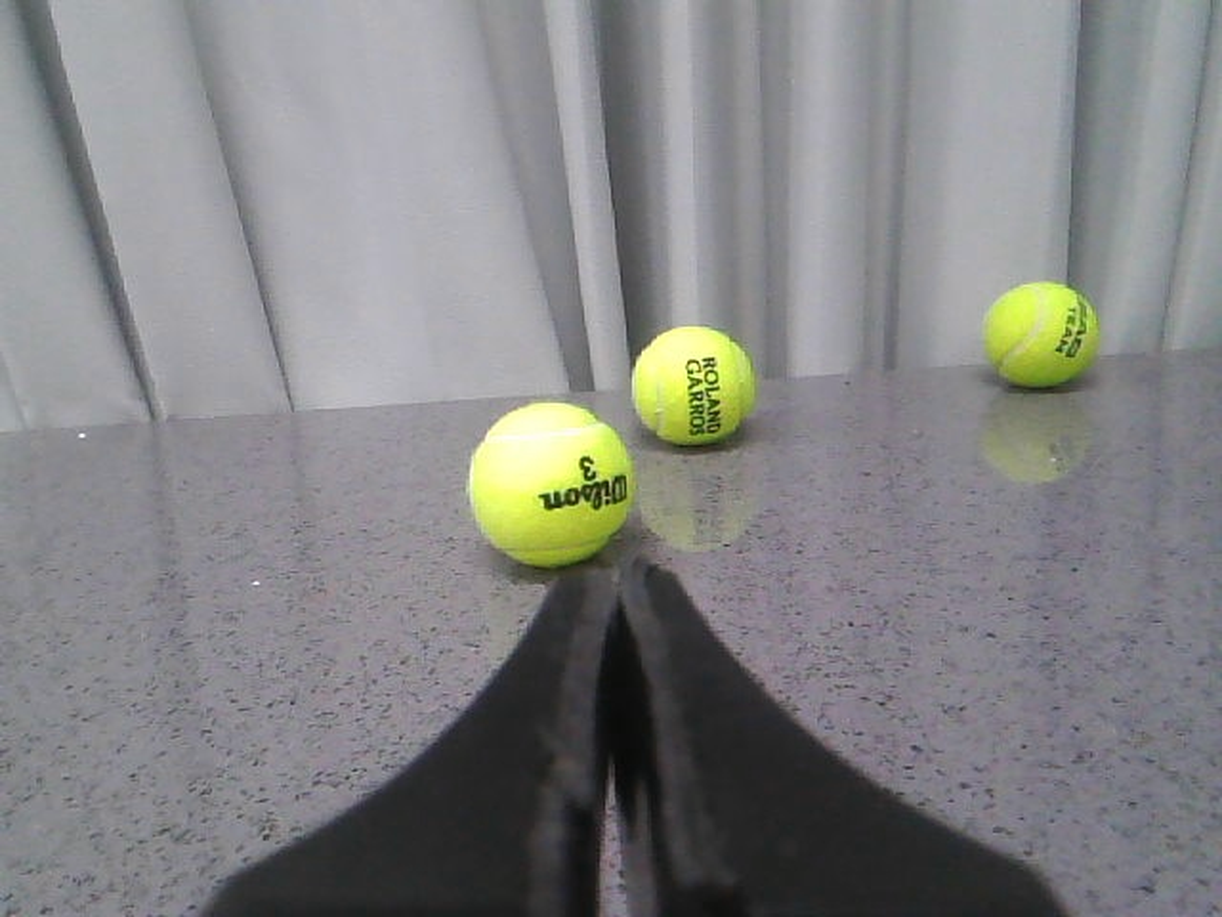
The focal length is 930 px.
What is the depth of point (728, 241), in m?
0.657
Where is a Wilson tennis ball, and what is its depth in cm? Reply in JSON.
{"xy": [548, 478], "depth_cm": 36.1}
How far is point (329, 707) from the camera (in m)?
0.307
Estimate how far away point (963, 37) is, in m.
0.600
